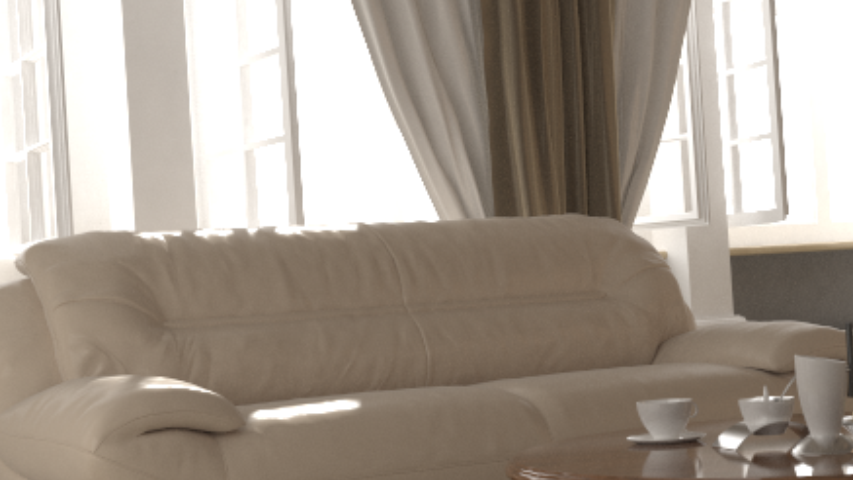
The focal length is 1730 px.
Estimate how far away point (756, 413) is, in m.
3.002
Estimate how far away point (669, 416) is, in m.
3.202
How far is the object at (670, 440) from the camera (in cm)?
323.2
